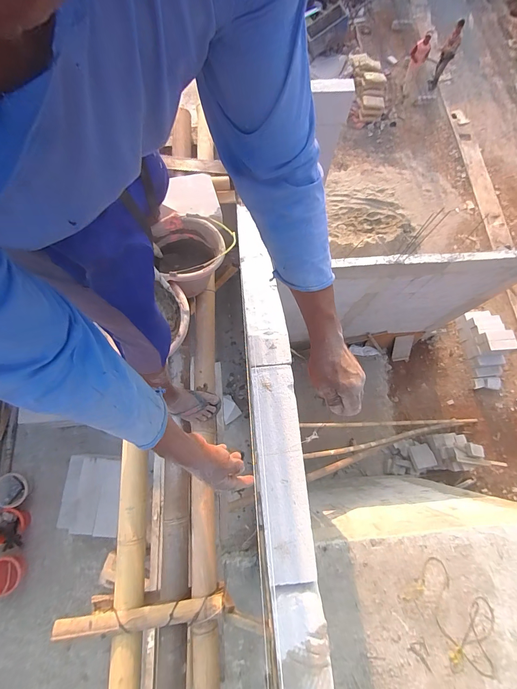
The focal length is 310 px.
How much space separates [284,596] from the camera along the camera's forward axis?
62.5 cm

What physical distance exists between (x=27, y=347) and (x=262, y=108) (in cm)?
29.4

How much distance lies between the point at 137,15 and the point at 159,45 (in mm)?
27

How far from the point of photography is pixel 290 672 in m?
0.592

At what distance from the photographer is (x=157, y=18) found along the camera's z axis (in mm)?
194

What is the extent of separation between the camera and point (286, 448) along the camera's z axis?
68.7 cm

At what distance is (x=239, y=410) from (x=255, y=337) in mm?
2235

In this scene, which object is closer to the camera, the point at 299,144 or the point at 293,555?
the point at 299,144

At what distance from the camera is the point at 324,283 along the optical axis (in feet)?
1.324

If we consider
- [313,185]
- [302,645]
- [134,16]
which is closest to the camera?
[134,16]

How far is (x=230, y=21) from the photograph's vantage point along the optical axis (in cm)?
22.1

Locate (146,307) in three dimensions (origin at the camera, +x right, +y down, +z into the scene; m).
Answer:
(-0.219, -0.073, 0.612)

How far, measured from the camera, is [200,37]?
22.4 cm

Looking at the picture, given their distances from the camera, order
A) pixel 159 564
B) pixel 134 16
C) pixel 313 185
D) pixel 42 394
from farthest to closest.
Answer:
pixel 159 564 → pixel 313 185 → pixel 42 394 → pixel 134 16

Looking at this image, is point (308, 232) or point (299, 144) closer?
point (299, 144)

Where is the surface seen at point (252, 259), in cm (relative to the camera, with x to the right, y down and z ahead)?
(-2.0, -27.3, 101.0)

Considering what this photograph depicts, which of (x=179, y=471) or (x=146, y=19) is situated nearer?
(x=146, y=19)

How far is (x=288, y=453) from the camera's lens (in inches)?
26.94

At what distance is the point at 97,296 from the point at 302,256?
0.359 m

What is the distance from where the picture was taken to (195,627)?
2.808ft

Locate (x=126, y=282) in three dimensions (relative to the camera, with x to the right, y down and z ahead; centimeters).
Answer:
(-23.0, -10.7, 54.5)

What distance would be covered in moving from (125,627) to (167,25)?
1.207 metres

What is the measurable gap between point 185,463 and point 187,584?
0.710 metres
